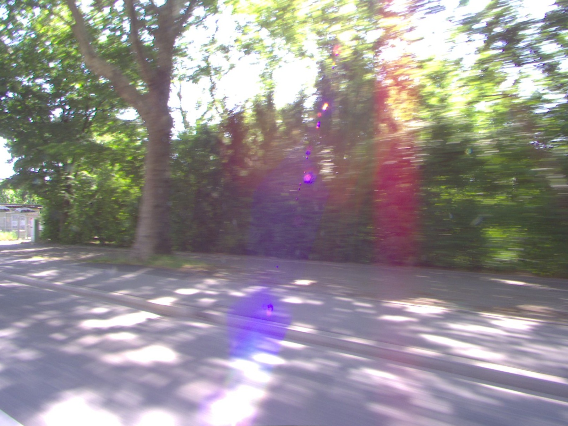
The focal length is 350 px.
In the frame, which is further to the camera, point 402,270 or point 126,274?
point 402,270

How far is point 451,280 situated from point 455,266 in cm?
186

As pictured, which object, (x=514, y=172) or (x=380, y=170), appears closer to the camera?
(x=514, y=172)

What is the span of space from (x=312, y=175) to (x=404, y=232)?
3.33m

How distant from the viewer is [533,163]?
26.6 ft

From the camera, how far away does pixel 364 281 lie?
7.97 metres

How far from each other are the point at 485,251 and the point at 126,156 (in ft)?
46.5

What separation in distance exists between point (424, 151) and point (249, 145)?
8253 mm

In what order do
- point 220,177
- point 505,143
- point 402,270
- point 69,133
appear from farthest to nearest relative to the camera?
1. point 69,133
2. point 220,177
3. point 402,270
4. point 505,143

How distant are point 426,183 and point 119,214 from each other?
1415 cm

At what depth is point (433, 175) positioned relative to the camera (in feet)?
30.3

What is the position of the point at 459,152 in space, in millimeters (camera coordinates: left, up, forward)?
(-4442, 1458, 8795)

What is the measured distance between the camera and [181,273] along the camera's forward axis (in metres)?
8.57

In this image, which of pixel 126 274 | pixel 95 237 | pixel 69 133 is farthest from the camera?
pixel 95 237

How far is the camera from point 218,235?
1433 centimetres

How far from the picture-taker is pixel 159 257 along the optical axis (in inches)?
395

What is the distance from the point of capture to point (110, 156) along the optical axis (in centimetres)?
1441

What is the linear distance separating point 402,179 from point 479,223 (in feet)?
7.18

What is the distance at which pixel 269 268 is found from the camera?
998cm

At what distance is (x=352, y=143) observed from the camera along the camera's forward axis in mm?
13202

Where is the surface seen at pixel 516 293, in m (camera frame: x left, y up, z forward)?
(-4.54, -1.50, 6.74)

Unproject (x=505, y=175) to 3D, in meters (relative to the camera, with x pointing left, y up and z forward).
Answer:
(-5.29, 0.86, 8.31)
